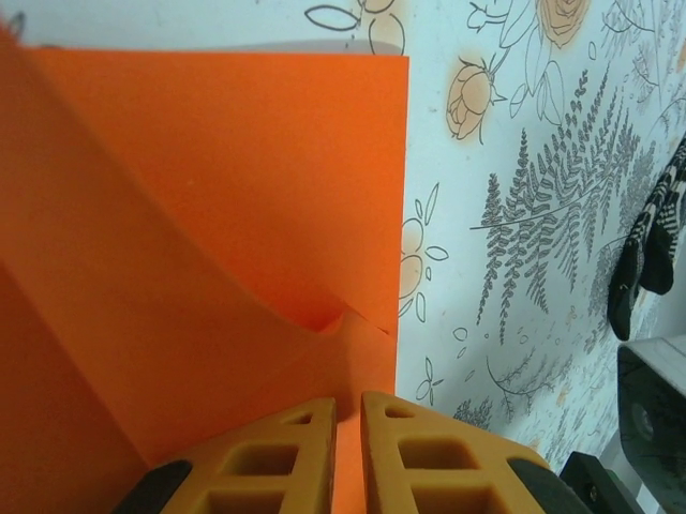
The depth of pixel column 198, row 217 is 61 millimetres.
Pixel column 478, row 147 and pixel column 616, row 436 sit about 606 millimetres from each other.
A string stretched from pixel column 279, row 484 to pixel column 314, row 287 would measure 34 millimetres.
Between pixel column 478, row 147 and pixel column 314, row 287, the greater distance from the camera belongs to pixel column 478, row 147.
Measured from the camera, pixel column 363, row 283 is 89 millimetres away.
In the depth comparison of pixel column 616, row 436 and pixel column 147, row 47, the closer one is pixel column 147, row 47.
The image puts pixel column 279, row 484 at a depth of 58 millimetres.
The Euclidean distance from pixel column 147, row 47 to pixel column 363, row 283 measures 57 millimetres.
